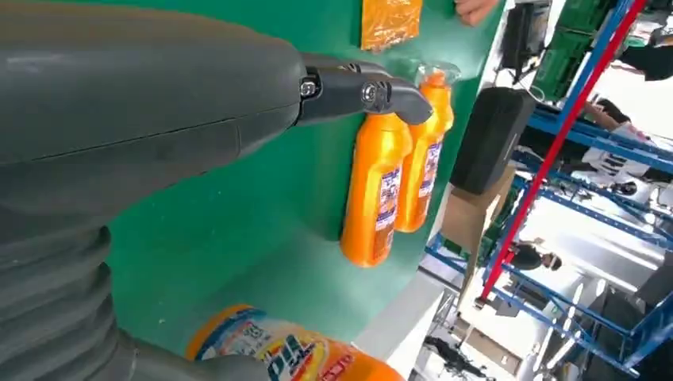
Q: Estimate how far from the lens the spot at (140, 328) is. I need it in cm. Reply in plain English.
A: Close to 30.2 cm.
